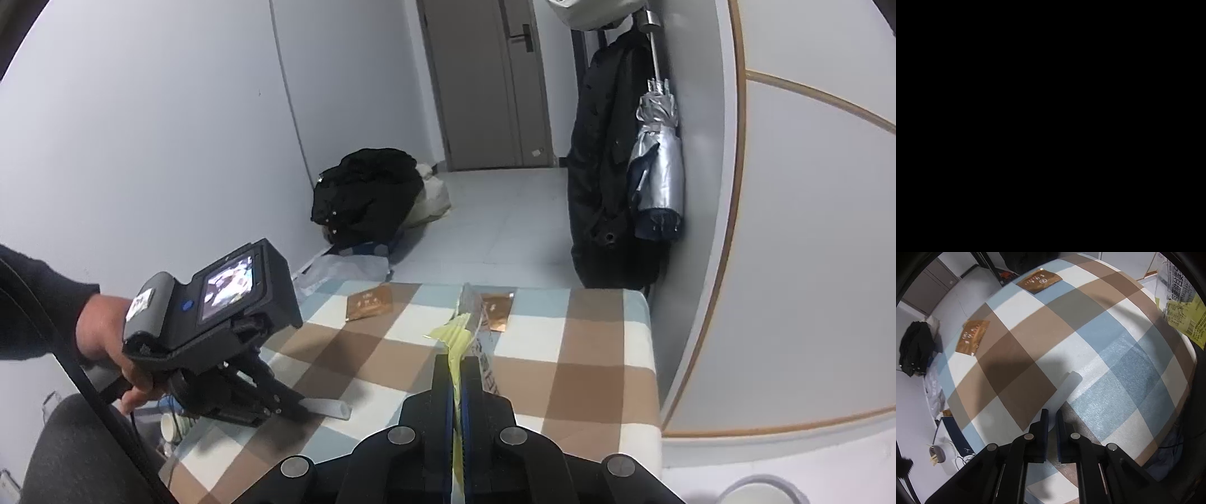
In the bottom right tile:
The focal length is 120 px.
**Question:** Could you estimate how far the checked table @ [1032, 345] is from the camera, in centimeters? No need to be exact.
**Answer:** 15 cm.

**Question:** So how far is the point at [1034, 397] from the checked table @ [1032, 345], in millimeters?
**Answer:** 68 mm.

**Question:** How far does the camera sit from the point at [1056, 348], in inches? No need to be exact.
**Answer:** 6 in.

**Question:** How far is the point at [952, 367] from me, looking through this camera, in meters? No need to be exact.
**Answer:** 0.17 m.

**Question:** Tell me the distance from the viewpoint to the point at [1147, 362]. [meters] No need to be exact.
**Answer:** 0.13 m.

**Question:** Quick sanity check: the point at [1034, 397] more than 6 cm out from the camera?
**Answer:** Yes.

